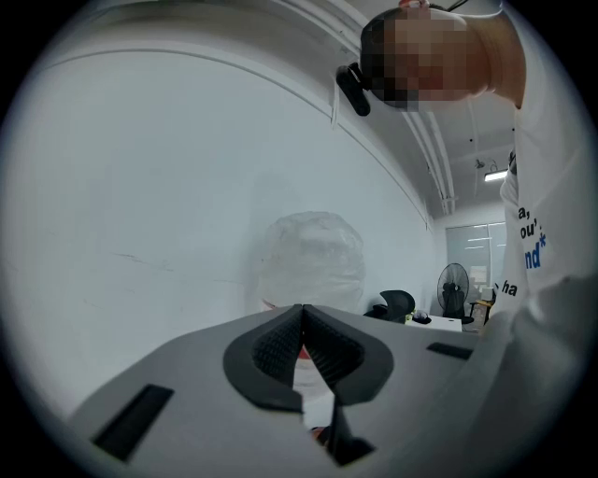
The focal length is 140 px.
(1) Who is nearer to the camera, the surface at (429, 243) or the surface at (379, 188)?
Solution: The surface at (379, 188) is nearer.
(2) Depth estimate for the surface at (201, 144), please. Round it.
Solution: About 34 cm from the camera.
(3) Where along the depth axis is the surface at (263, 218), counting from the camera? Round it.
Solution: The surface at (263, 218) sits about 44 cm away.
